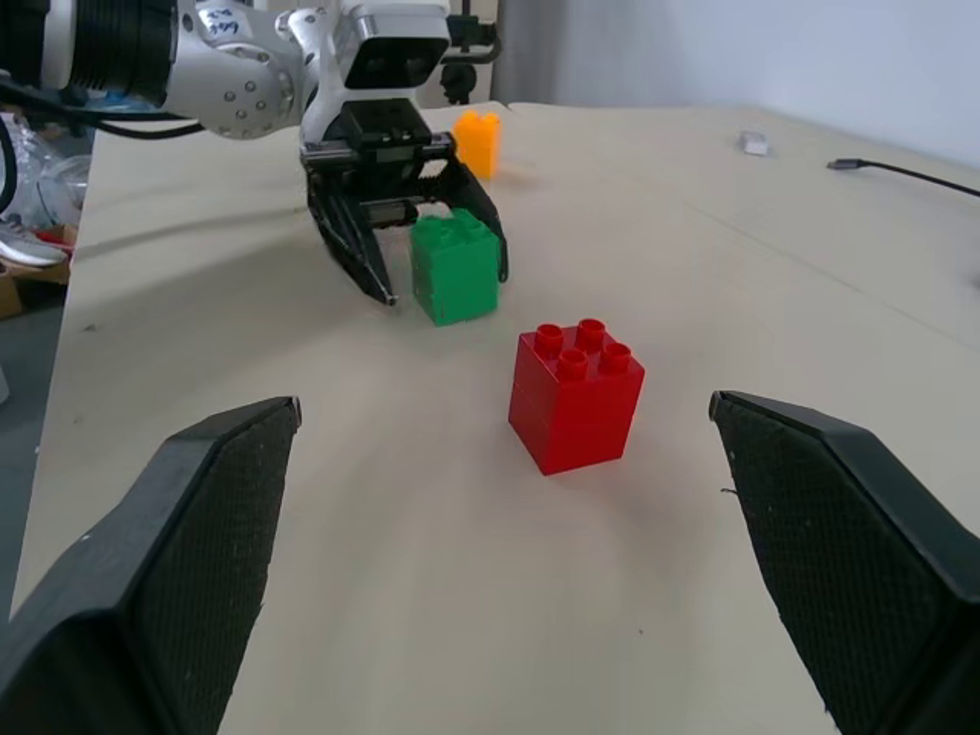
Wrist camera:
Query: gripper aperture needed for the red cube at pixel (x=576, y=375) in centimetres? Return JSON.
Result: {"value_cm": 4.1}
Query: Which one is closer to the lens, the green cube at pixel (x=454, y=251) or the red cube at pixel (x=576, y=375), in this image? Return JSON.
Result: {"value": "red cube"}
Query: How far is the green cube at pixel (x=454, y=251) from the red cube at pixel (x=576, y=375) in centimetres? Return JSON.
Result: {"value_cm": 10.0}
